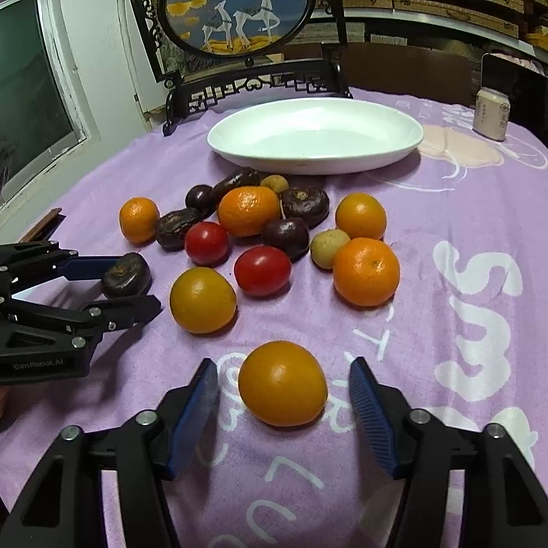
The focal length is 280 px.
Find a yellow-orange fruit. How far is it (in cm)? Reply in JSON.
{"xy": [282, 383], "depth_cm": 10.0}
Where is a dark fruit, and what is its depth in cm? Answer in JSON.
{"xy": [125, 275], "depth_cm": 16.8}
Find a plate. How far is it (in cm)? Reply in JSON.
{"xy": [314, 134], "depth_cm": 31.5}
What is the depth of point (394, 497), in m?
0.086
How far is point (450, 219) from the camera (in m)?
0.190
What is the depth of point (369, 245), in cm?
14.2
